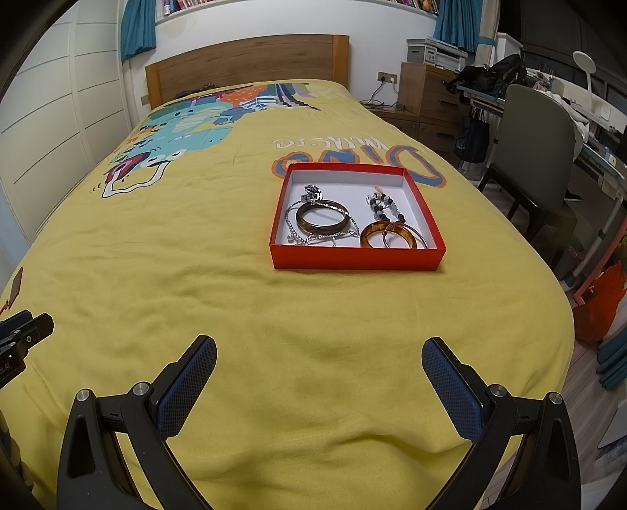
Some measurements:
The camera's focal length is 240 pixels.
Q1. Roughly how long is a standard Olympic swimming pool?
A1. An Olympic swimming pool is 50 metres long.

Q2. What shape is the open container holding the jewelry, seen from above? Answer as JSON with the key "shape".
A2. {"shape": "rectangle"}

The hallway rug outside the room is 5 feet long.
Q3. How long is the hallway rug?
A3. 5 feet

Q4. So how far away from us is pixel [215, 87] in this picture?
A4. 130.0 cm

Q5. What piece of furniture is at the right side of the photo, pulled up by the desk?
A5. It is a chair.

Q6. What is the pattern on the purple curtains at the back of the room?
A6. The curtains are blue, not purple.

